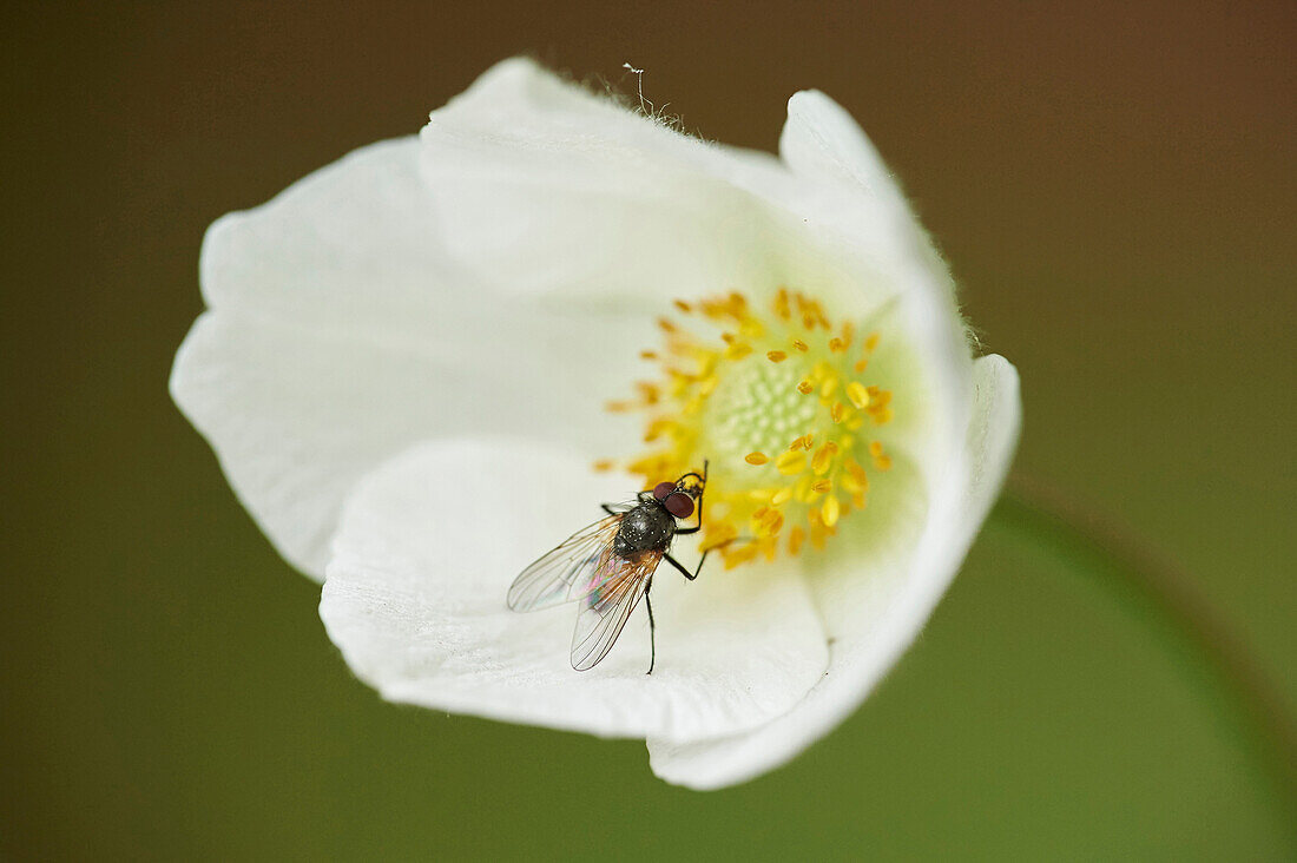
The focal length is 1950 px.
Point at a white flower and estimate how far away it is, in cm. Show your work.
Position in the image: (515, 358)
Edge pixels: (210, 313), (988, 501)
Span in pixels = √((988 − 210)² + (501 − 313)²) = 800 px
Physical span ≈ 3.5 cm
Depth = focal length × physical span ÷ span in pixels = 1950 × 3.5 ÷ 800 = 8.5 cm
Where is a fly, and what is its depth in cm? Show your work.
Position in the image: (612, 566)
Edge pixels: (514, 610), (705, 475)
Span in pixels = √((705 − 514)² + (610 − 475)²) = 234 px
Physical span ≈ 1.0 cm
Depth = focal length × physical span ÷ span in pixels = 1950 × 1.0 ÷ 234 = 8.3 cm
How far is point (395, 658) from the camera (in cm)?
7.6
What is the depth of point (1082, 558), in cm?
8.0
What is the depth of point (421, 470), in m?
0.089
